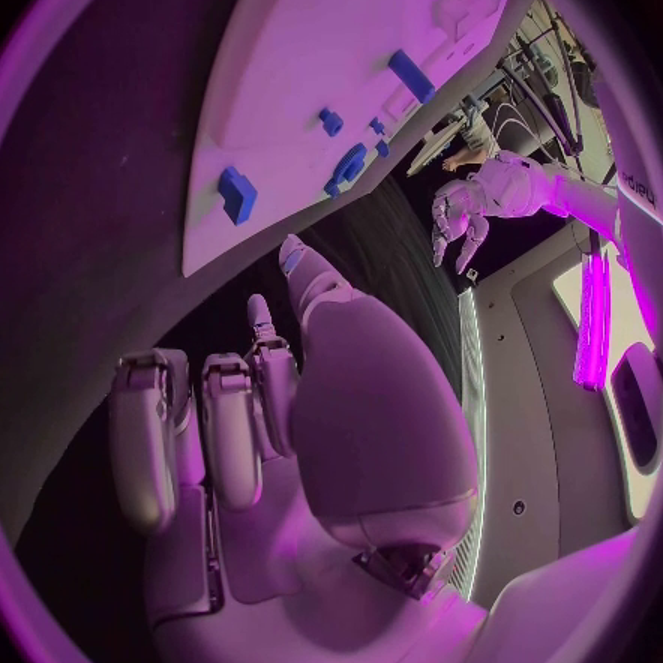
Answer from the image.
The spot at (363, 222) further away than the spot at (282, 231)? Yes.
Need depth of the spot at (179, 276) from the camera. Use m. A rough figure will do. ~0.15 meters.
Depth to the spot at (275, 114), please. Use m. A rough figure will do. ~0.08 meters.
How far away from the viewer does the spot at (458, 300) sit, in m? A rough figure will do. ~2.55 meters.
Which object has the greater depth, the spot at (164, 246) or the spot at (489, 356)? The spot at (489, 356).
